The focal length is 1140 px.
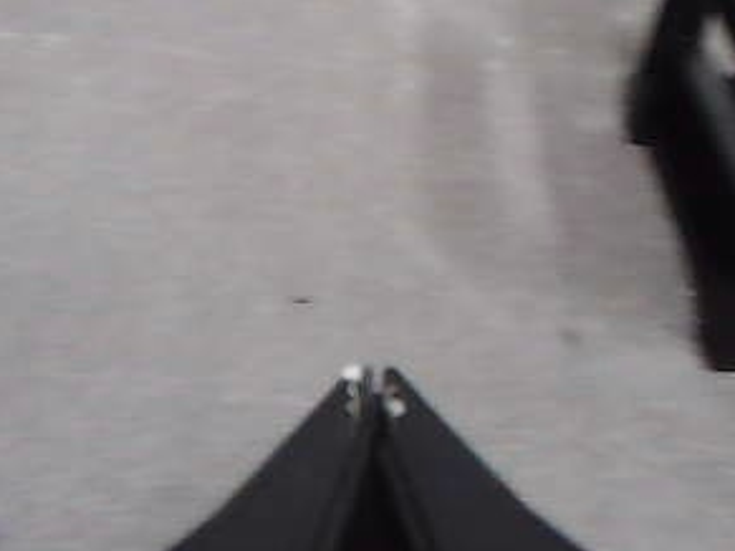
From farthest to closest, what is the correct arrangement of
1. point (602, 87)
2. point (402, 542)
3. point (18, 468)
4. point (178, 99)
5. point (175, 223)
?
point (602, 87) > point (178, 99) > point (175, 223) > point (18, 468) > point (402, 542)

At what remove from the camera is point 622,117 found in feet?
1.283

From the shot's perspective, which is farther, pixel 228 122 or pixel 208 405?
pixel 228 122

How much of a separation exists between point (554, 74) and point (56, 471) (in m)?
0.235

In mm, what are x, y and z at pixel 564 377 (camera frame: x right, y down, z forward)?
(50, 26, 294)

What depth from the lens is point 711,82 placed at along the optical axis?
13.51 inches

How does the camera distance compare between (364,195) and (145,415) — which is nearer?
(145,415)

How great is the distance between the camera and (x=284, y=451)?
0.360 ft

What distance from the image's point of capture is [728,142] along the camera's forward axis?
1.033ft

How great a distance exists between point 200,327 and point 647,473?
0.114 meters

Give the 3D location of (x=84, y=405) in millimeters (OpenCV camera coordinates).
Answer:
(-65, 30, 268)

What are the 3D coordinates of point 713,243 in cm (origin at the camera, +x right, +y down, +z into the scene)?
(9.4, -0.9, 31.3)

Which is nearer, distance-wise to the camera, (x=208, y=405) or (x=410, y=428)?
(x=410, y=428)

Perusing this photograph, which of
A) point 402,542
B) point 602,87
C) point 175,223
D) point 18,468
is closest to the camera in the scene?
point 402,542

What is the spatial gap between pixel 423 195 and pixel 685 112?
8.4 cm

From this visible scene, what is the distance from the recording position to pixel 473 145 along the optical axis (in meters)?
0.368

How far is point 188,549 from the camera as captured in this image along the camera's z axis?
92 millimetres

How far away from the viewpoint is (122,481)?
255mm

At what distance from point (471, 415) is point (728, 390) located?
7.0 cm

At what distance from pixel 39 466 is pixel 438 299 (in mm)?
112

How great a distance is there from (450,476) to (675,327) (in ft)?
0.731

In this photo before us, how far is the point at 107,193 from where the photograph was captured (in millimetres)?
328

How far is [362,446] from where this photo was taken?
11.2 centimetres
